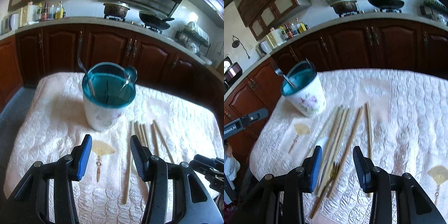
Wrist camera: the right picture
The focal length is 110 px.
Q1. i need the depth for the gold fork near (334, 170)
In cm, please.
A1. Close to 19.9 centimeters.

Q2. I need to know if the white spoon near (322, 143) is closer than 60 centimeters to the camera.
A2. Yes.

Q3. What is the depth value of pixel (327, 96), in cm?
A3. 37.3 centimeters, roughly.

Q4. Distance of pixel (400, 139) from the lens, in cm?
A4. 19.5 centimeters from the camera.

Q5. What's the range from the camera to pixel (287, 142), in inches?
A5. Maybe 11.4 inches.

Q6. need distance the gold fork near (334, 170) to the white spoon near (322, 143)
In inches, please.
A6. Estimated: 3.0 inches.

